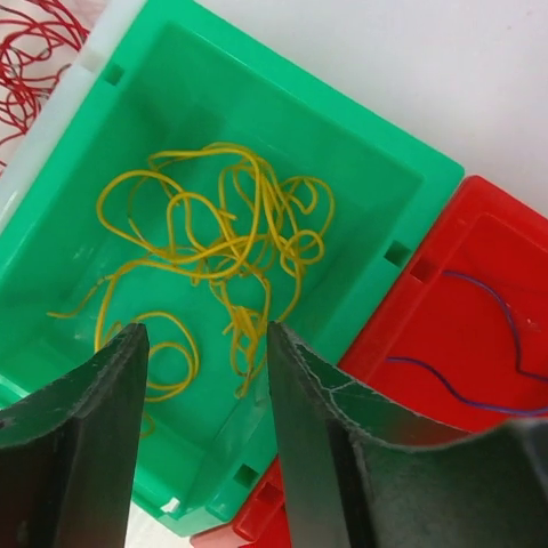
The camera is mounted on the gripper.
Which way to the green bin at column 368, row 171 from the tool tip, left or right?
Right.
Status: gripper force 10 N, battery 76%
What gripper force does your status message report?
10 N
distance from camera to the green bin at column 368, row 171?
0.175 m.
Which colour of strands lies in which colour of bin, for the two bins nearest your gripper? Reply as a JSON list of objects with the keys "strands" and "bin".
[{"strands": "yellow", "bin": "green"}, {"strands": "blue", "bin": "red"}]
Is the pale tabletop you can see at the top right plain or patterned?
It looks plain, with no pattern on it.
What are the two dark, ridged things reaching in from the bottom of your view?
The gripper's fingers
